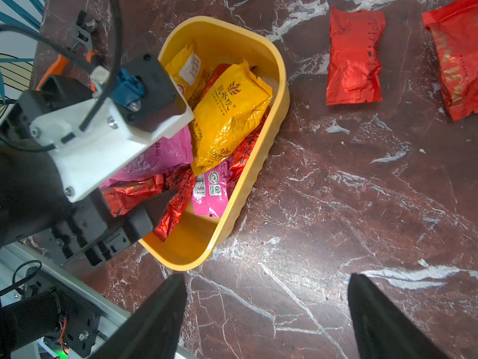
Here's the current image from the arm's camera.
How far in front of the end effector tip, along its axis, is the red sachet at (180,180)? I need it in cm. around 14.8 cm
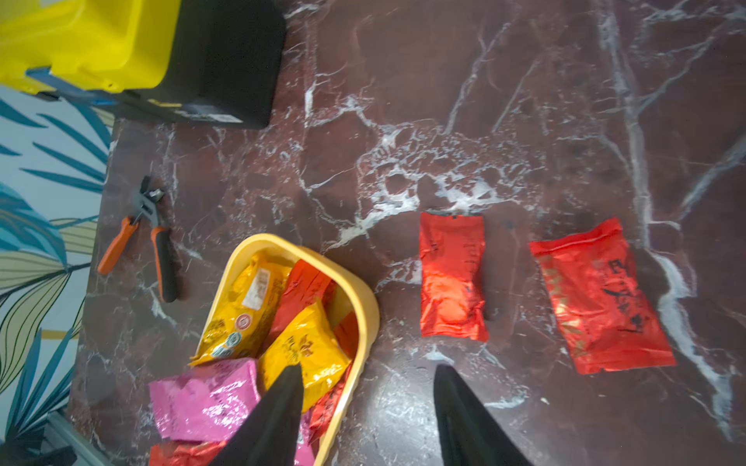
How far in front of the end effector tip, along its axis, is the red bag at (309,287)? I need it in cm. around 15.4 cm
